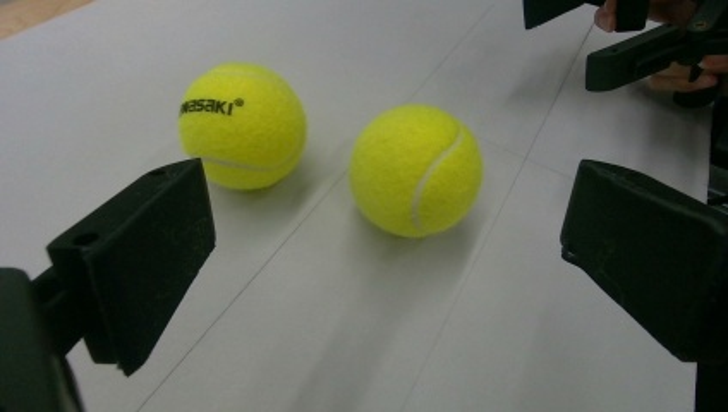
**Do you know how wide the tennis ball located at (241,124) is? Tell me briefly.**
I'd say 6.1 cm.

**If I'm looking through this camera, how far away is the tennis ball located at (241,124)? Tell me briefly.**
About 17.4 cm.

